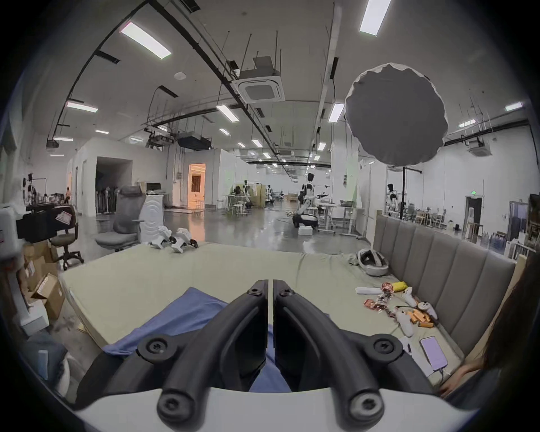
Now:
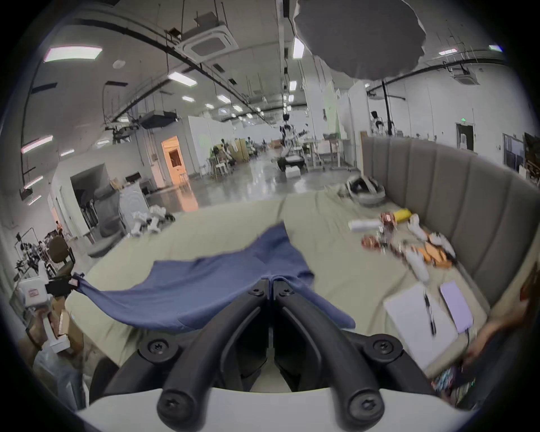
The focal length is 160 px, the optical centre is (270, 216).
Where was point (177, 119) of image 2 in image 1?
[210, 148]
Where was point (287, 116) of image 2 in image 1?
[311, 176]
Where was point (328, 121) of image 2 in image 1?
[347, 187]
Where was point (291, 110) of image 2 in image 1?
[314, 169]
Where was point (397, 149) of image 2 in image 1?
[404, 232]
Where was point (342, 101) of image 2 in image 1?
[363, 172]
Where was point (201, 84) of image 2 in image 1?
[241, 123]
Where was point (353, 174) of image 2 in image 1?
[362, 244]
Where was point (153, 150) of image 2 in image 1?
[180, 168]
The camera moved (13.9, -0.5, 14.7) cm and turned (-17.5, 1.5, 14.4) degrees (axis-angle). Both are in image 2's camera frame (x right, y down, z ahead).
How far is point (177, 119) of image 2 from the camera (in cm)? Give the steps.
In image 1: (210, 148)
Lens distortion: too large to triangulate
Estimated depth ≈ 579.7 cm
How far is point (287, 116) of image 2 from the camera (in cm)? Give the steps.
In image 1: (311, 176)
Lens distortion: too large to triangulate
Estimated depth ≈ 365.7 cm
